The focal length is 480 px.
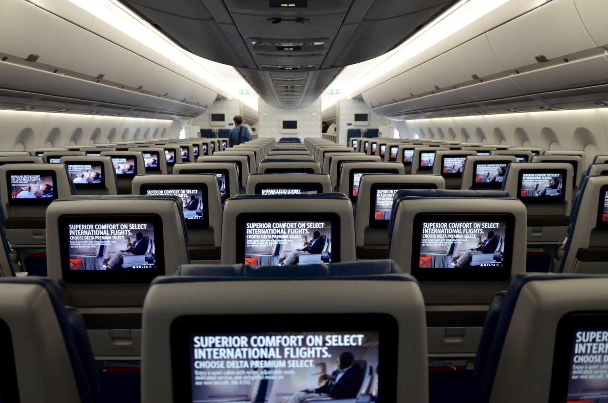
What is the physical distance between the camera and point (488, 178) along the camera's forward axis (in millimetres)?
6848

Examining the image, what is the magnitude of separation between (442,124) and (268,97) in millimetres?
9323

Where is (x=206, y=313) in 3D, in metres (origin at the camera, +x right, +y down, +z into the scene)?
(-0.21, 0.24, 1.04)

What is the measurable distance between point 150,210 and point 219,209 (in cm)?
161

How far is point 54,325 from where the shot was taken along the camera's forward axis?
45.2 inches

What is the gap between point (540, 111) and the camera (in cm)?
1424

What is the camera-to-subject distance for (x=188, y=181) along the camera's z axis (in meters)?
4.04

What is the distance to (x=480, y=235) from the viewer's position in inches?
109

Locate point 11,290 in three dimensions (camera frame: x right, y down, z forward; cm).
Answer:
(-66, 20, 108)

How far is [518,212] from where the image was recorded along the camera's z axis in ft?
8.80

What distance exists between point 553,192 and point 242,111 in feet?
108

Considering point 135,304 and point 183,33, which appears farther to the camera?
point 183,33

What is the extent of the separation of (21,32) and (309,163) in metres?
5.69

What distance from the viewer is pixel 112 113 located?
61.4 ft

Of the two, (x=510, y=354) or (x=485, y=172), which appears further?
(x=485, y=172)

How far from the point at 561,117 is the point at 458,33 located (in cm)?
500

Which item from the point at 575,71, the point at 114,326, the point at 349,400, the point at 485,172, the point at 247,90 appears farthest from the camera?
the point at 247,90

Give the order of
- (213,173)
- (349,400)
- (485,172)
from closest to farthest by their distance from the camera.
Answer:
(349,400) → (213,173) → (485,172)

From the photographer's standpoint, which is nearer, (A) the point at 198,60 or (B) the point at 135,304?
(B) the point at 135,304

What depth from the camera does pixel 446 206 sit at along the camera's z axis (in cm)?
269

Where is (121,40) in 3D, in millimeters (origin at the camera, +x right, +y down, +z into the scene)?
(-4488, -3941, 11773)

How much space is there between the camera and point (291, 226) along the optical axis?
8.54ft

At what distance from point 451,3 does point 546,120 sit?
1057 cm
